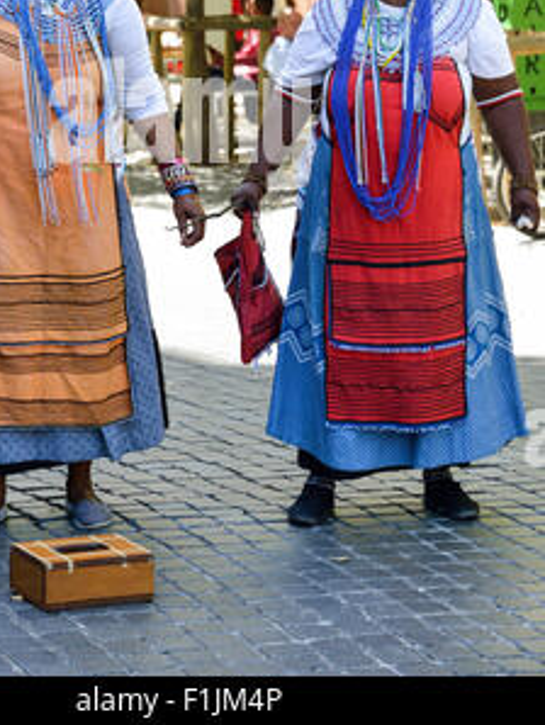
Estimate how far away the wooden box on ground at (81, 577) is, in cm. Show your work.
Edges: (9, 579), (154, 565)
Physical size ≈ 36.9 cm
Size in the image = √((154 − 9)² + (579 − 565)²) = 146 px
Focal length ≈ 2210 px
Distance = focal length × physical size / size in the image = 2210 × 36.9 / 146 = 558.6 cm
